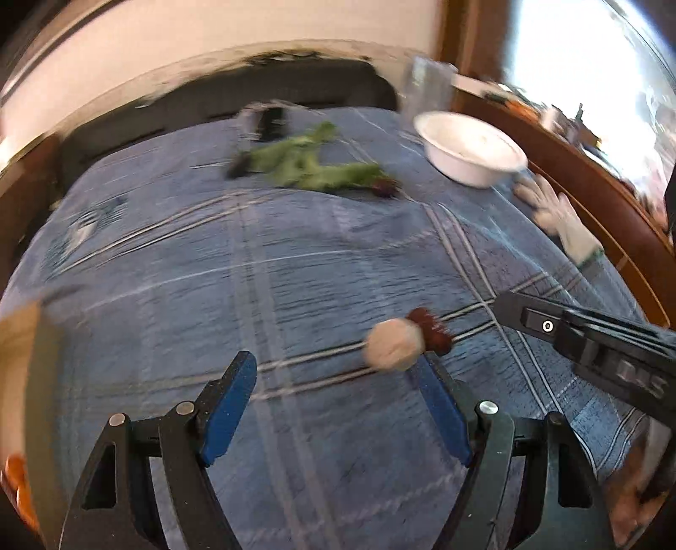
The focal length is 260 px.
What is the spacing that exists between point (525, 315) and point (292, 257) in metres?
0.15

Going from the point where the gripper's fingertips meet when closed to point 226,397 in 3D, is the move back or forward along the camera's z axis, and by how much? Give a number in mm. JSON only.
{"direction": "back", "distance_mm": 54}

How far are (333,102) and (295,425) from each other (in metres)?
1.26

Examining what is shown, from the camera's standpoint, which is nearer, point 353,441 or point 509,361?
point 353,441

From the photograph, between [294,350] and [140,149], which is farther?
[140,149]

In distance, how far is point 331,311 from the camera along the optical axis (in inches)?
6.08

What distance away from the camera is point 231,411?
7.9 centimetres

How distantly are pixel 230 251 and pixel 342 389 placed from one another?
4.87 inches

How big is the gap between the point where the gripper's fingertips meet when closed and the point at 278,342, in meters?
0.03

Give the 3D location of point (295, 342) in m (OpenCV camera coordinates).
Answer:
(-0.023, 0.032, 0.141)

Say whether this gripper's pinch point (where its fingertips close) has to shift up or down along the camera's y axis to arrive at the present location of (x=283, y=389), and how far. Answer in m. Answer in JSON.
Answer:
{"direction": "down", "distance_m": 0.019}

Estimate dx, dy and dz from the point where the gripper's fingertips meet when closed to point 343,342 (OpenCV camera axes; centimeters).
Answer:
(0.4, -0.3, 1.3)

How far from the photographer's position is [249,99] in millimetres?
883

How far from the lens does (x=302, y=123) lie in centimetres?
38.6

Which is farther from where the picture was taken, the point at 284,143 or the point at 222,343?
the point at 284,143

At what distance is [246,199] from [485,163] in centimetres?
24.5

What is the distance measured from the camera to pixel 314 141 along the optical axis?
1.036 ft

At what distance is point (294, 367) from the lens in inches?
5.18

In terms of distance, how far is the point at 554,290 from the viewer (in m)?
0.16

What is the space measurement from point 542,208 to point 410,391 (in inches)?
11.21

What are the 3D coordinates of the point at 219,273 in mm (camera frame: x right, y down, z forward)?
(-79, -8, 163)

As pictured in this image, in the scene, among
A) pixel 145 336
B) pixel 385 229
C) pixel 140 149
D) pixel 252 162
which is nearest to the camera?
pixel 145 336

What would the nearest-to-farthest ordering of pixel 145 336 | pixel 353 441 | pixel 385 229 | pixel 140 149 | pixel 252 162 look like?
pixel 353 441, pixel 145 336, pixel 385 229, pixel 252 162, pixel 140 149

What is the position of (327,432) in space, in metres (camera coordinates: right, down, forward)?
(-0.005, 0.071, 0.111)

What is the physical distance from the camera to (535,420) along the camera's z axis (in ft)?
0.20

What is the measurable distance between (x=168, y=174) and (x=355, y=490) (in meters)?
0.39

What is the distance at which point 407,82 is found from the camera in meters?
0.32
